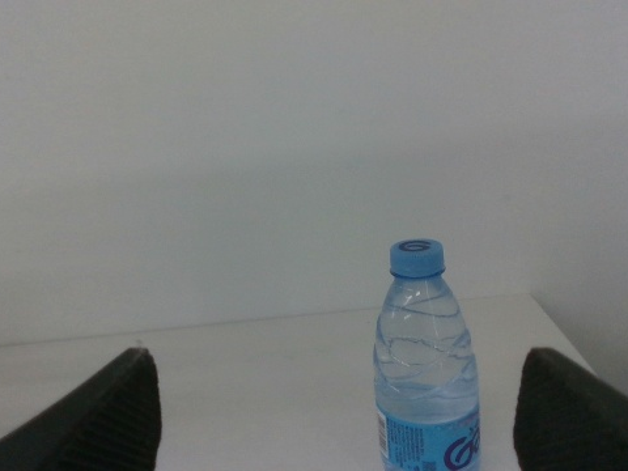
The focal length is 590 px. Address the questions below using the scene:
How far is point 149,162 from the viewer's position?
613mm

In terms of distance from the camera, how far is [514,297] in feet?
2.194

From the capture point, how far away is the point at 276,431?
471 mm

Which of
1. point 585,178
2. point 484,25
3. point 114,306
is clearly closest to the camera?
point 484,25

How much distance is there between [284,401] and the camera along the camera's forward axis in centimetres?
51.2

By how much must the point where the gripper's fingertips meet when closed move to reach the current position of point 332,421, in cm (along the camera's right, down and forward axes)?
(1.1, 11.8, 35.9)

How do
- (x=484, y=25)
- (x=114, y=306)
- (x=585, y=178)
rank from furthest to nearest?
(x=114, y=306) → (x=585, y=178) → (x=484, y=25)

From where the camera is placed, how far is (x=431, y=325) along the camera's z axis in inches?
13.90

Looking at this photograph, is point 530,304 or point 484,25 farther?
point 530,304

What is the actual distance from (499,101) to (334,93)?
0.164 m

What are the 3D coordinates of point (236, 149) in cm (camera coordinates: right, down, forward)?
(-8.0, -8.9, 60.9)

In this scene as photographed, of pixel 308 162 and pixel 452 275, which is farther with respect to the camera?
pixel 452 275

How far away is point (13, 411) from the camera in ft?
1.727

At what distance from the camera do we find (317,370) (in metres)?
0.556

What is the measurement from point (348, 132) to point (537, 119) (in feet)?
0.618

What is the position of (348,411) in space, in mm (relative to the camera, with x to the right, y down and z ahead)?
(29, 146, 491)

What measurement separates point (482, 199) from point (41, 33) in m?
0.473

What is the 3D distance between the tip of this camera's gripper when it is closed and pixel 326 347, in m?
0.488

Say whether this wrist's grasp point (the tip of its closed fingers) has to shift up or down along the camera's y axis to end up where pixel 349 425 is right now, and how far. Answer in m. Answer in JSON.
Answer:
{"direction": "down", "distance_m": 0.119}

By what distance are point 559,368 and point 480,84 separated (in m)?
0.528

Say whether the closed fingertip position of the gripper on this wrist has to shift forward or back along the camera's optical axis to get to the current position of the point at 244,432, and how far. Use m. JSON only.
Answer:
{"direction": "forward", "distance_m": 0.353}

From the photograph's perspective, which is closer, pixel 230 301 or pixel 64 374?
pixel 64 374

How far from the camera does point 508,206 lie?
632mm

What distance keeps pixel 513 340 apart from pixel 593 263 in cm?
15.2

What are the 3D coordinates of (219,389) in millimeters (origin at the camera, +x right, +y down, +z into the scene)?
(-86, 140, 537)

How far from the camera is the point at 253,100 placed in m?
0.592

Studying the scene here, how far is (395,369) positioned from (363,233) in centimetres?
29.6
